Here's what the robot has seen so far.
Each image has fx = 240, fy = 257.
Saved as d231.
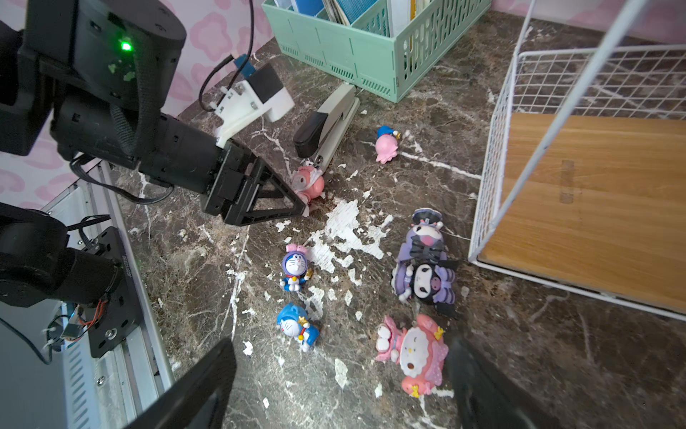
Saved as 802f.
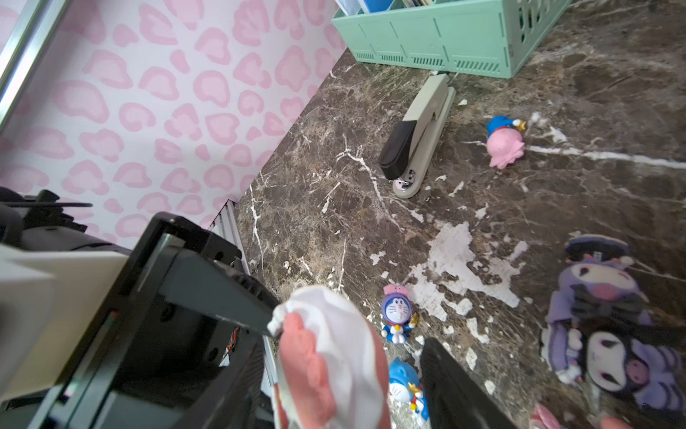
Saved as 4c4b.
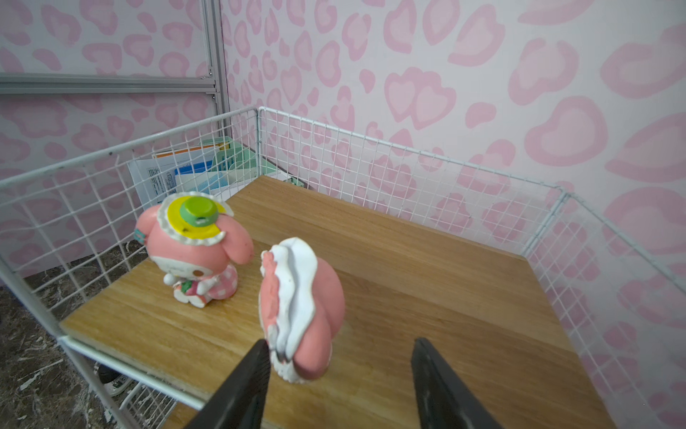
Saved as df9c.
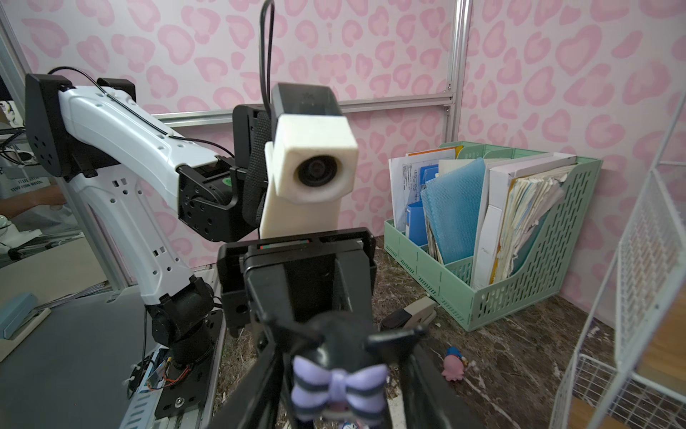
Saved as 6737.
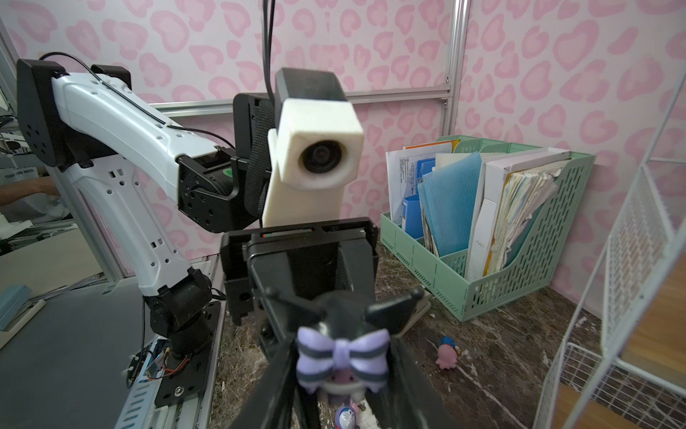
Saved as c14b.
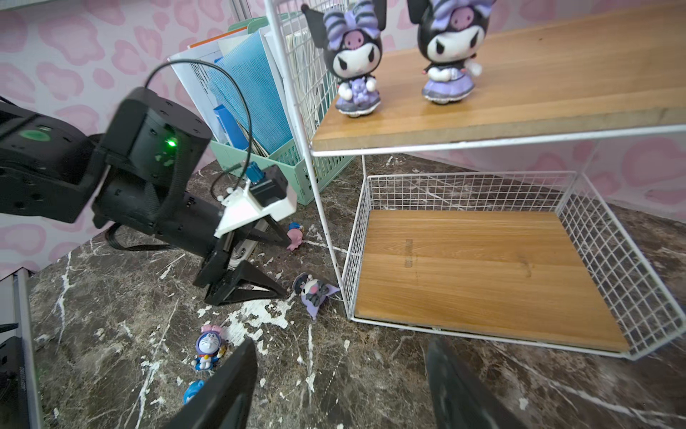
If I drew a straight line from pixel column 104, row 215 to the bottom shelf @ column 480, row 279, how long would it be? Roughly 42.7 cm
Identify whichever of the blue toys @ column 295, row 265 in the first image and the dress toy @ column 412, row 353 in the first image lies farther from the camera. The blue toys
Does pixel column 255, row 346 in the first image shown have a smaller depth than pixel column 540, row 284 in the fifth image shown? Yes
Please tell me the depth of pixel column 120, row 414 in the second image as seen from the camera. Roughly 8.9 cm
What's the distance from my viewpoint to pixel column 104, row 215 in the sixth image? Roughly 22.1 cm
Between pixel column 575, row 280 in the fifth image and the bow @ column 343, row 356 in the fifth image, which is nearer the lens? The bow @ column 343, row 356 in the fifth image
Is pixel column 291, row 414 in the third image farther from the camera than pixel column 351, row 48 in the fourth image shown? No
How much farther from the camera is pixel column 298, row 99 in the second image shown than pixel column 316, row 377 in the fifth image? 52.8 cm
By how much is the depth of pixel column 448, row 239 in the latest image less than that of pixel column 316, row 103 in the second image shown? 17.7 cm
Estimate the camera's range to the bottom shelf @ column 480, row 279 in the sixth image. Roughly 32.2 cm
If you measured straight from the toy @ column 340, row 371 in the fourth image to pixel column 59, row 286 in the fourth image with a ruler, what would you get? Roughly 96.9 cm
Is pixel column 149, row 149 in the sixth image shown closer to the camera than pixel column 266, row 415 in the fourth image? No
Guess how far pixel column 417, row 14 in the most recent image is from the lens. Roughly 13.5 cm
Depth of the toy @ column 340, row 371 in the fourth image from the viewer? Roughly 7.6 cm
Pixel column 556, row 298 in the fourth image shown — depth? Roughly 51.4 cm
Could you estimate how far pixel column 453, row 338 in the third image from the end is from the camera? Roughly 44.9 cm
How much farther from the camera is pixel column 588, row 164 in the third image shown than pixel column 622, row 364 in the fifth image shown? 12.4 cm
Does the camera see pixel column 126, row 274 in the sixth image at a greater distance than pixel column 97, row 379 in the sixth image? Yes
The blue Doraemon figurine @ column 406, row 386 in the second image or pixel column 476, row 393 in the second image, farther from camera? The blue Doraemon figurine @ column 406, row 386 in the second image
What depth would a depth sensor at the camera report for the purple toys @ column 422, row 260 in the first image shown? Roughly 24.4 cm
